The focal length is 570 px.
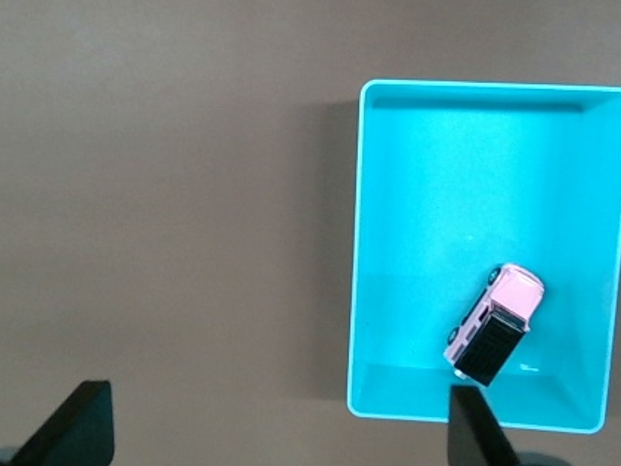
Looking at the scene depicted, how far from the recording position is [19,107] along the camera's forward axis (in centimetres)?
64.7

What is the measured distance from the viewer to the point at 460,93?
1.755 feet

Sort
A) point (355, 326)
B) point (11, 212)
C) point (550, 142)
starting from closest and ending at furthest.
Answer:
point (355, 326) < point (550, 142) < point (11, 212)

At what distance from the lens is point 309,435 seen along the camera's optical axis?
670mm

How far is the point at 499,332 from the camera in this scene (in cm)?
57.1

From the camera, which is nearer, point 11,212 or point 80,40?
point 80,40

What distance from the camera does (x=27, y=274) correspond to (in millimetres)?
680

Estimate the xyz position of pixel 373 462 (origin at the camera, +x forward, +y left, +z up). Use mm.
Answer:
(666, -72, -259)

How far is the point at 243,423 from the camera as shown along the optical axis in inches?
26.68

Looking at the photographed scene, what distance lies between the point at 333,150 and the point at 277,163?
63 mm

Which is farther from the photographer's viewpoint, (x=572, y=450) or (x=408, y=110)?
(x=572, y=450)

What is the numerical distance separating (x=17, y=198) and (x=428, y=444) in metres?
0.546

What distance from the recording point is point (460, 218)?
60.7 cm

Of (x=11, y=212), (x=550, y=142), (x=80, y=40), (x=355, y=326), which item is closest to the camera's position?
(x=355, y=326)

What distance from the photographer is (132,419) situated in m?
0.694

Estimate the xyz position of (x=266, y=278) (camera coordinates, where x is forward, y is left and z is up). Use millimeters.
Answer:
(646, 48, -50)

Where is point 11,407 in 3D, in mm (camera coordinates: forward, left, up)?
(711, 360, -209)

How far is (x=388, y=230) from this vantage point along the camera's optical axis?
618 millimetres

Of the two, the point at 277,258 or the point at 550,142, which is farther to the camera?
the point at 277,258

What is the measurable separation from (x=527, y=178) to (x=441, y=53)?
15.8cm

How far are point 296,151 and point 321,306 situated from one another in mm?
174

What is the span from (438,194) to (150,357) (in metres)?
0.378

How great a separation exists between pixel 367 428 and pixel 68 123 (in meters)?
0.481
